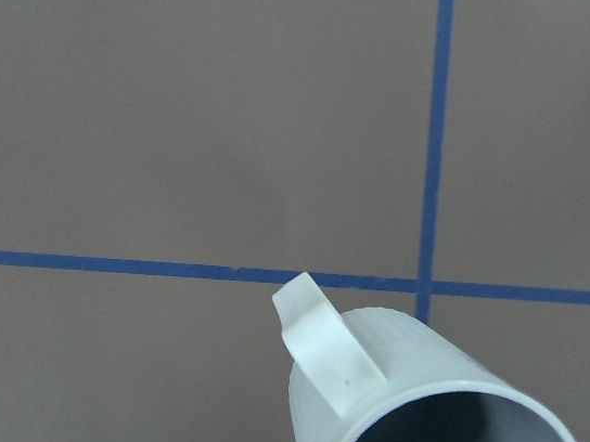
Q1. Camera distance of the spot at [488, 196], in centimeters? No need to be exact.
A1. 35 cm.

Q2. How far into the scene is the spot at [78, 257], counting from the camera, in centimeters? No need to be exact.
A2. 35 cm.

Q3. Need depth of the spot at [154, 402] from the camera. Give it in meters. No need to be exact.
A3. 0.36 m.

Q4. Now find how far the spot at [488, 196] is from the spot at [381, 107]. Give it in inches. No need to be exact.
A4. 4 in.

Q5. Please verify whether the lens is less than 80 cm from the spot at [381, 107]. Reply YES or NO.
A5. YES.

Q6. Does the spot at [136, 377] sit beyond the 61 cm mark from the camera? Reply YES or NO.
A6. NO.

